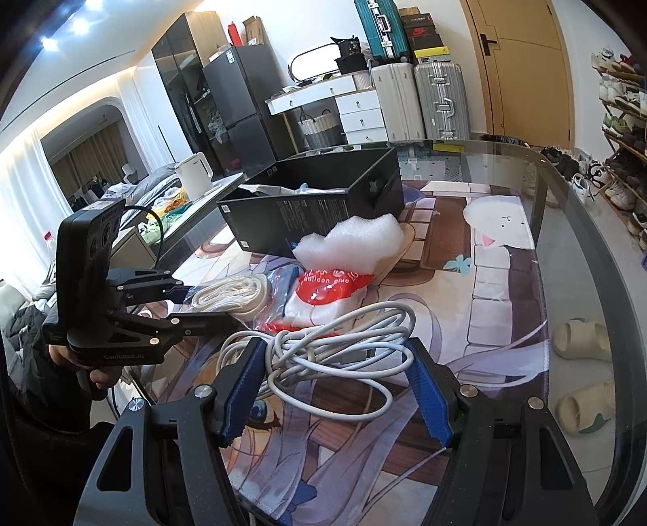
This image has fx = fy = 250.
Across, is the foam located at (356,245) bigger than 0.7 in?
yes
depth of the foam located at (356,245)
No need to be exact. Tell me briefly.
The depth of the foam located at (356,245) is 7 in.
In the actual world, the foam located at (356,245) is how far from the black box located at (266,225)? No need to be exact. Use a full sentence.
A string stretched from the foam located at (356,245) to the black box located at (266,225) would measure 5 in.
